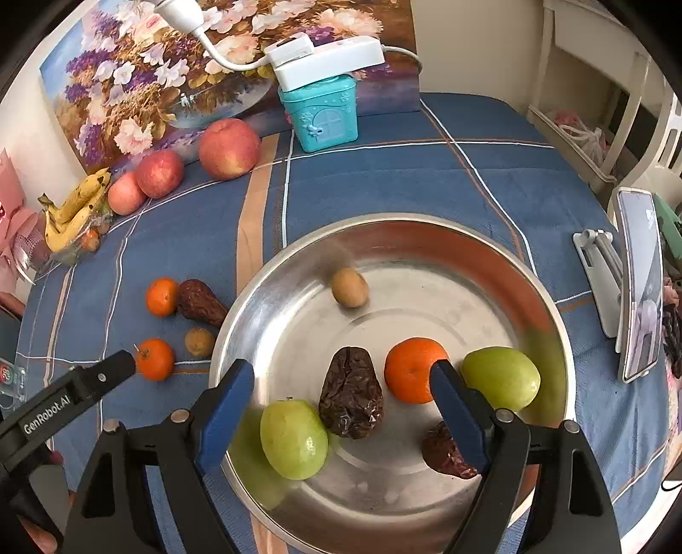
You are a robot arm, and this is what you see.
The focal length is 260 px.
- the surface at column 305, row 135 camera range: 10.0 inches
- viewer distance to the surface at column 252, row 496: 4.3 inches
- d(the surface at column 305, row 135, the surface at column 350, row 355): 9.5 inches
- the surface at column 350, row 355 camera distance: 6.1 inches
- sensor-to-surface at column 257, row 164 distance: 11.1 inches
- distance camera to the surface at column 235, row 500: 5.2 inches
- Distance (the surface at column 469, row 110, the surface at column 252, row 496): 19.9 inches
